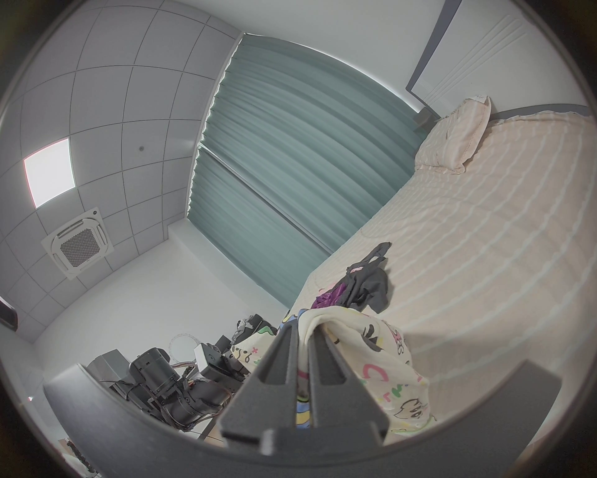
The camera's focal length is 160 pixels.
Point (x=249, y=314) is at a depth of 269 cm.
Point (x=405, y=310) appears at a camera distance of 37 cm.
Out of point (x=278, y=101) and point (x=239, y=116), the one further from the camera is point (x=239, y=116).
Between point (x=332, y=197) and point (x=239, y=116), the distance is 154 cm.
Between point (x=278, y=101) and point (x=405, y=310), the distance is 203 cm.
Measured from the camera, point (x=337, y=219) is 178 cm away.
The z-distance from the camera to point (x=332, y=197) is 169 cm.
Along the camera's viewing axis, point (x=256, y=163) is 184 cm out.
